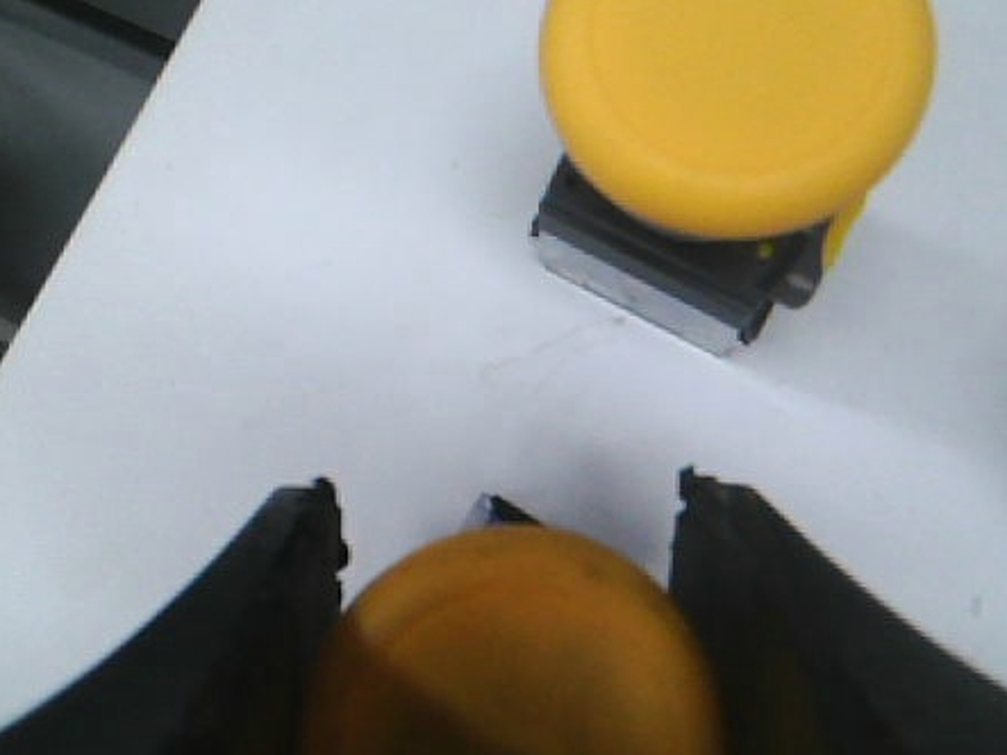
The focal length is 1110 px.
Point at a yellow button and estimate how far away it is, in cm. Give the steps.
Pixel: (742, 48)
Edge pixels: (542, 53), (933, 53)
Apparent span = 933 - 542 = 391 px
True span ≈ 3.8 cm
Distance from the camera = focal length · true span / apparent span = 1110 · 3.8 / 391 = 10.8 cm
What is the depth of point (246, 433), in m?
0.180
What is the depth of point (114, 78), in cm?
100.5
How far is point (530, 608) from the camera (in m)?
0.101
